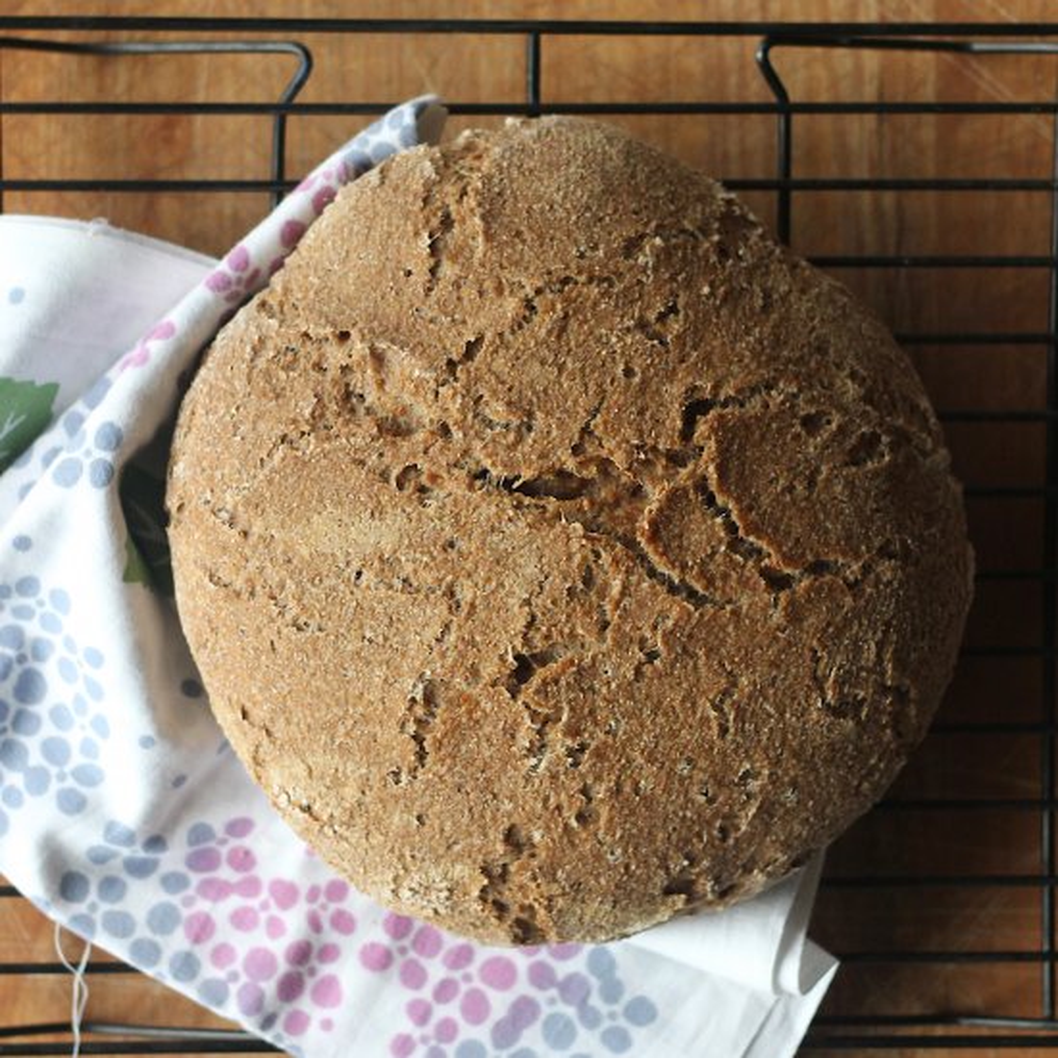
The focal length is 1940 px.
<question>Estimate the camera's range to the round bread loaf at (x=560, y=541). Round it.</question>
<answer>I'd say 49 cm.</answer>
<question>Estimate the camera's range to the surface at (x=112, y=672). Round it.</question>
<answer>I'd say 57 cm.</answer>
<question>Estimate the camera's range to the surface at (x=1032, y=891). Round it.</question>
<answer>I'd say 64 cm.</answer>
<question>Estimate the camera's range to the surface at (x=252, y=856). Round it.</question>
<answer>I'd say 60 cm.</answer>
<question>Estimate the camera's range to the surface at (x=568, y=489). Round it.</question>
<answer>I'd say 50 cm.</answer>
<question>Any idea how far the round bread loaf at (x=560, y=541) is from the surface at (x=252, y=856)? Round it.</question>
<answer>17 cm</answer>
